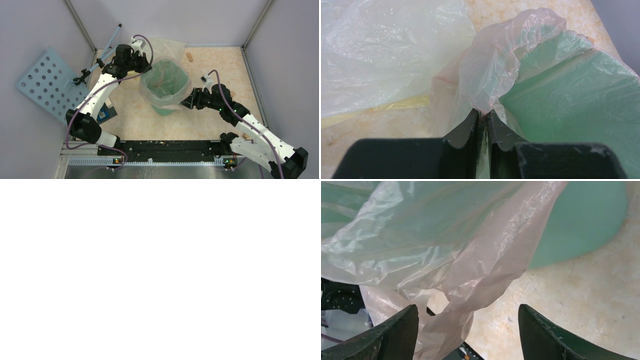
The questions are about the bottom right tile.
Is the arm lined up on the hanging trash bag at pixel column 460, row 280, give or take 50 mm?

Yep.

